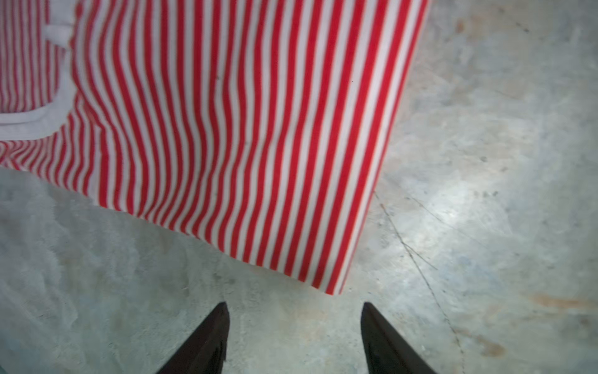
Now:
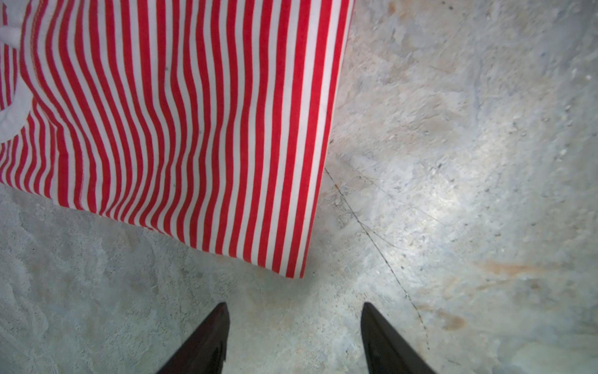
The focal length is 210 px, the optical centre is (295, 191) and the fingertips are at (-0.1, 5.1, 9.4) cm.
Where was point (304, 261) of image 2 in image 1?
[345, 278]
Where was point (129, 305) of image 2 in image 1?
[158, 304]
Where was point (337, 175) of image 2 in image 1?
[384, 194]
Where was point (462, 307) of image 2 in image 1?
[504, 335]
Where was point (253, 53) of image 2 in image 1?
[315, 69]
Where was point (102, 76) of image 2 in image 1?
[152, 82]
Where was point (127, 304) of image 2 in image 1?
[157, 303]
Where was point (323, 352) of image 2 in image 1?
[353, 366]
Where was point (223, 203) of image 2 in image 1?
[266, 215]
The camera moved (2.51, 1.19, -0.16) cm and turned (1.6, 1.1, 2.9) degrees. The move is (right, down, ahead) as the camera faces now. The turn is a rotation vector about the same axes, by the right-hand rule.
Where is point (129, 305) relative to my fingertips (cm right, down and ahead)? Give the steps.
Same point in image 1: (158, 304)
Lens distortion: small
Without the rotation = (158, 304) rotated by (-1.6, -1.1, -2.9) degrees = (156, 320)
Parallax in x = 156 - 129 = 27 px
Pixels from centre = 156 - 295 = -139 px
Depth = (focal length × move right - pixels from centre × move ahead) / parallax = (210 × 2.51 - (-139) × (-0.16)) / 27 = (527.1 - 22.24) / 27 = 504.86 / 27 = 18.7 cm
Right of the camera ≈ -14.8 cm
Down from the camera ≈ 9.5 cm
From the fingertips = (right, down, depth) - fingertips = (-14.8, 9.5, 18.7) - (-0.1, 5.1, 9.4) = (-14.7, 4.4, 9.3) cm
Between the fingers? no
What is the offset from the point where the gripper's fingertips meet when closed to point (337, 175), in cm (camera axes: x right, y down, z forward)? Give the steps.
Same point in image 1: (384, 194)
Lens distortion: small
Without the rotation = (384, 194) rotated by (-1.6, -1.1, -2.9) degrees = (380, 195)
Parallax in x = 380 - 337 = 43 px
Pixels from centre = 380 - 295 = 85 px
Depth = (focal length × move right - pixels from centre × move ahead) / parallax = (210 × 2.51 - 85 × (-0.16)) / 43 = (527.1 - (-13.6)) / 43 = 540.7 / 43 = 12.6 cm
Right of the camera = (x - centre x) × depth / focal length = (337 - 295) × 12.6 / 210 = 2.5 cm
Down from the camera = (y - centre y) × depth / focal length = (175 - 191) × 12.6 / 210 = -1.0 cm
From the fingertips = (right, down, depth) - fingertips = (2.5, -1.0, 12.6) - (-0.1, 5.1, 9.4) = (2.6, -6.1, 3.2) cm
Between the fingers? no
